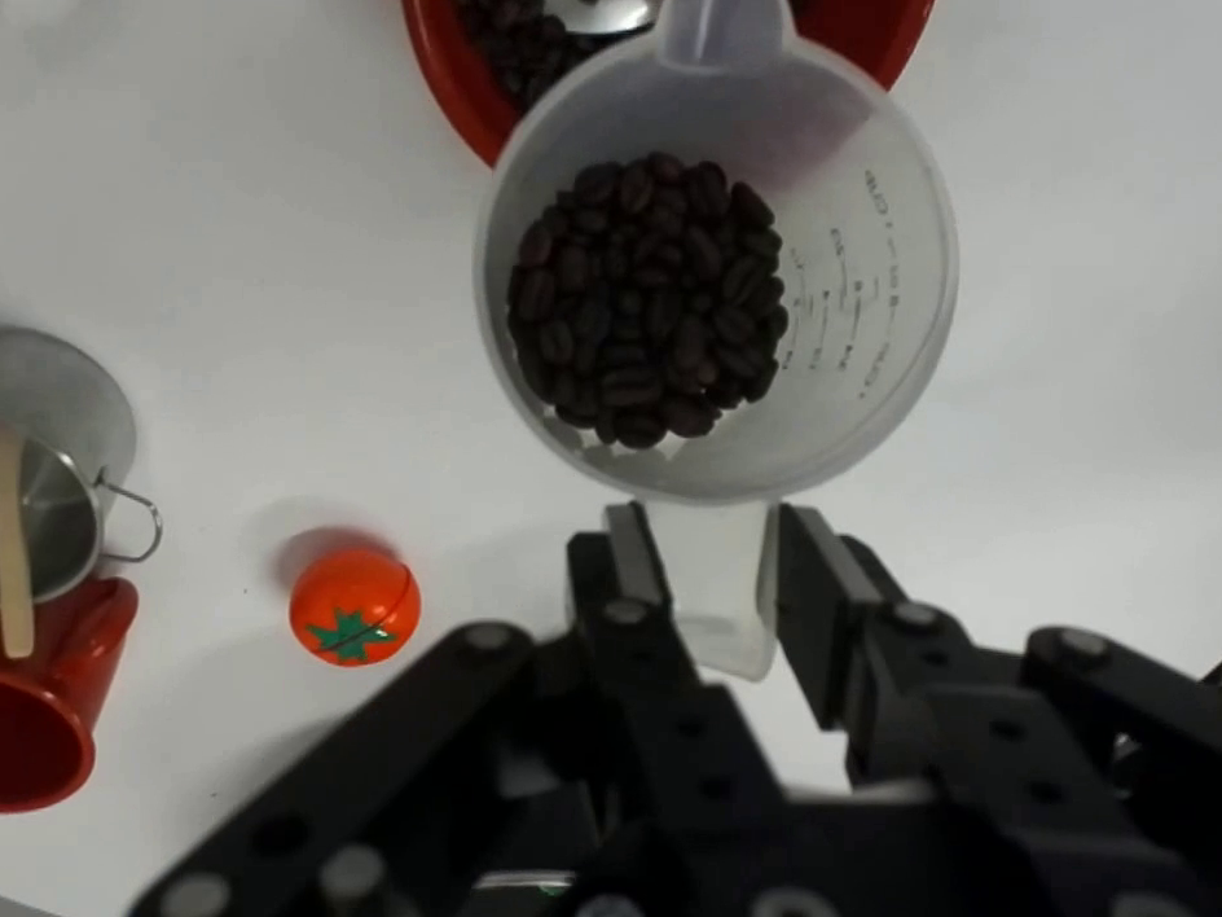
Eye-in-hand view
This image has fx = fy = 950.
Is the bowl nearer to the camera than the toy tomato, or the other way round? Answer: bowl
Any idea how wide the toy tomato is? [inches] Leave out the unit. Answer: 2.4
